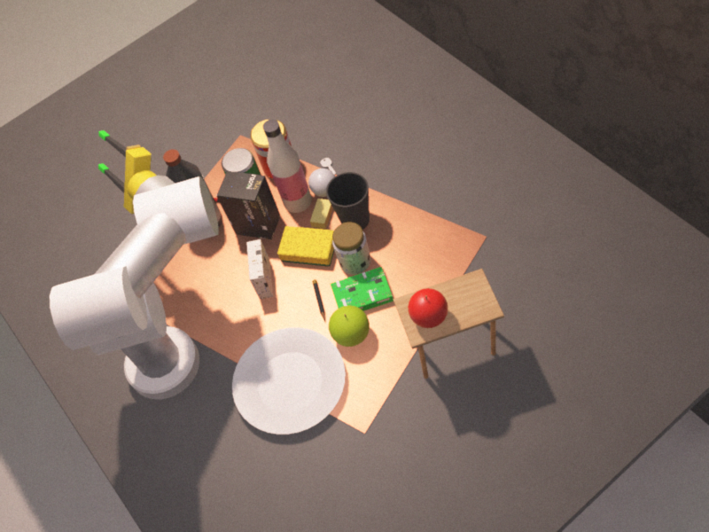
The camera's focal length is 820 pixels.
Tell me how far into the scene the pencil seen at (319, 299) sits, measured from the camera. (in cm) Round it.
154cm
camera distance: the sponge seen at (307, 246) less than pixel (157, 260)?
Nope
i need the depth for the plate seen at (288, 380)
(in cm) Round it.
146cm
depth from camera for pixel (195, 207)
(in cm) Round it.
132cm
Range to the box seen at (362, 290)? (in cm) Round it.
152cm
